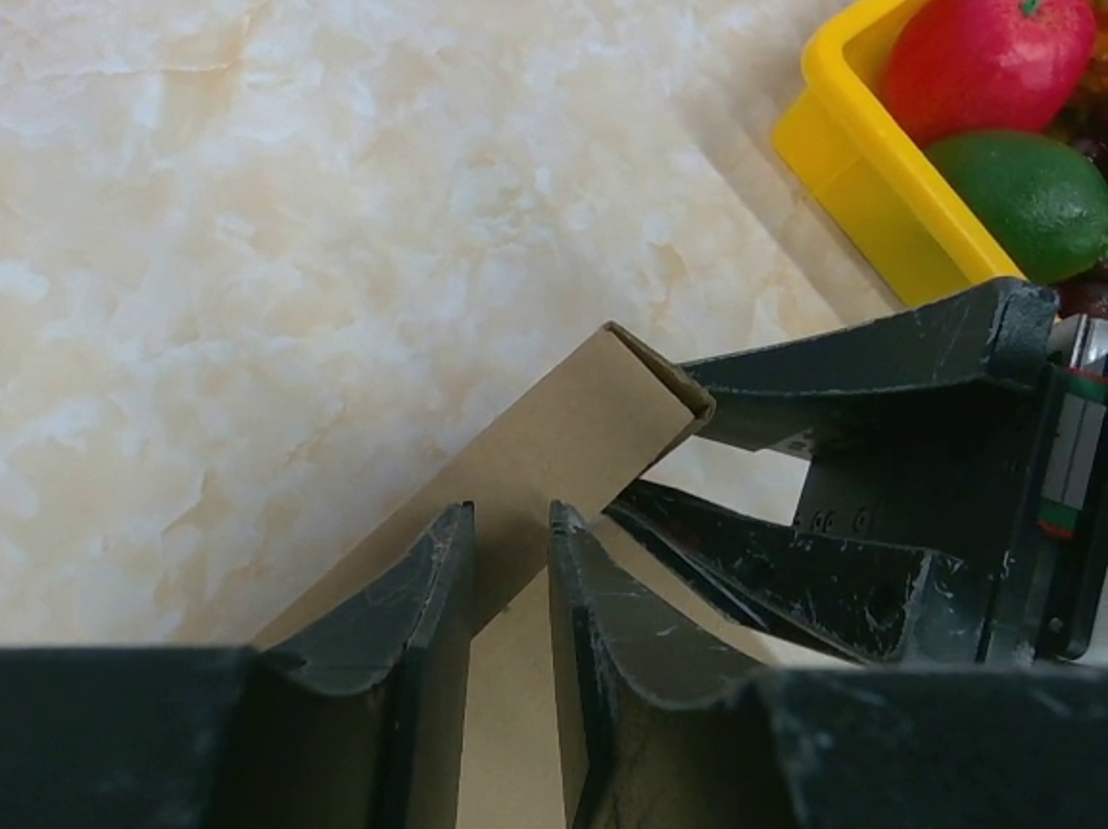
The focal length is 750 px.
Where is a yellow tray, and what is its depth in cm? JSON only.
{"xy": [836, 137], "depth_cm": 31.7}
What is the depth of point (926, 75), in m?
0.330
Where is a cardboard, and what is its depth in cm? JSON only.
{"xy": [615, 407], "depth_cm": 16.5}
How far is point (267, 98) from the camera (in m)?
0.305
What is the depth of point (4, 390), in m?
0.260
